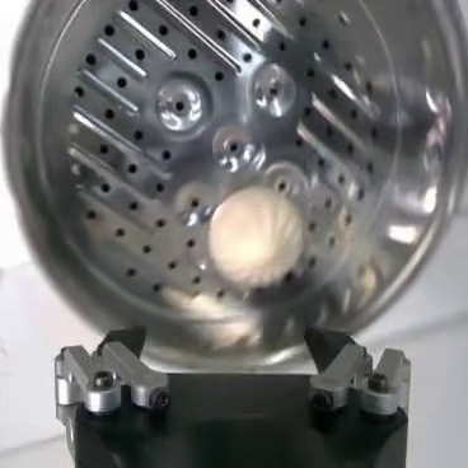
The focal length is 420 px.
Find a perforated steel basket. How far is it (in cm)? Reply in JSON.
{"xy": [183, 101], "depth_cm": 31.5}
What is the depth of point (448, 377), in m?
0.48
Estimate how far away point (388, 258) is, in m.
0.33
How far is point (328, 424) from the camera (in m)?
0.14
